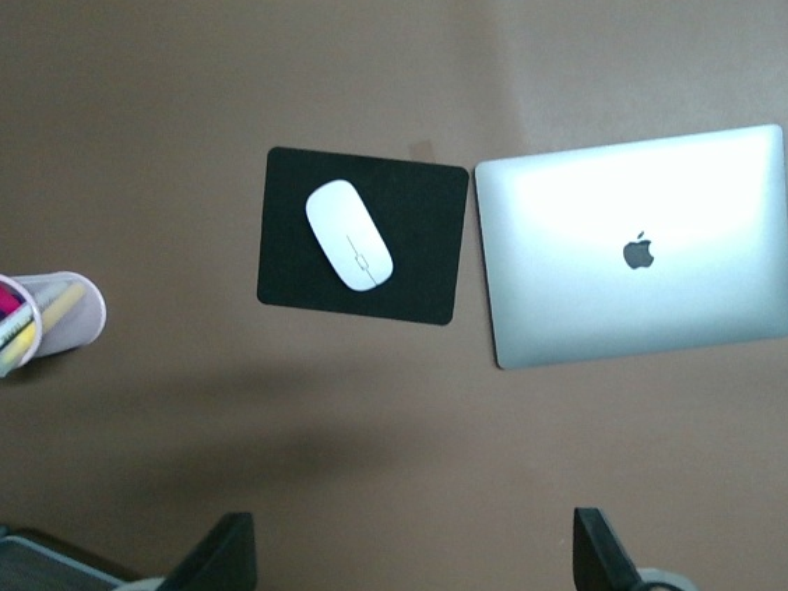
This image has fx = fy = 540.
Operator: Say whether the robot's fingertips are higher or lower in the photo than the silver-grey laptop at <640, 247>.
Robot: lower
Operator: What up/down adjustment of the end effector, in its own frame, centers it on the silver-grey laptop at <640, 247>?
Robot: 9.8 centimetres up
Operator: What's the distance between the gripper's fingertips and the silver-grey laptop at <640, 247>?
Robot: 44.5 centimetres
